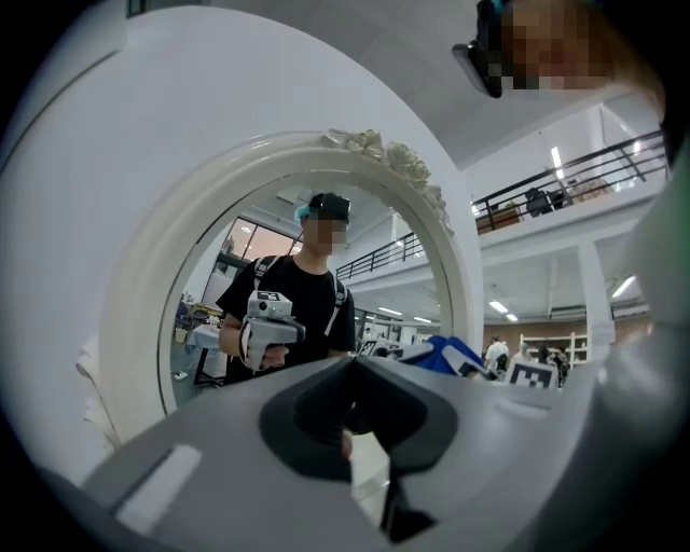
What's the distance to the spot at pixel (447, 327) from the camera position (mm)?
~316 millimeters
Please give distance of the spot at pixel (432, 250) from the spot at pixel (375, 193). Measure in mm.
~168 millimeters
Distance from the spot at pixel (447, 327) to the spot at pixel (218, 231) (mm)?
~429 millimeters
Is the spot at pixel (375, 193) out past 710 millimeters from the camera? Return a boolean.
False
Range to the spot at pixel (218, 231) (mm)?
~148 millimeters
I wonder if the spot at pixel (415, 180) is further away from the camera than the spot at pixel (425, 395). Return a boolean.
True
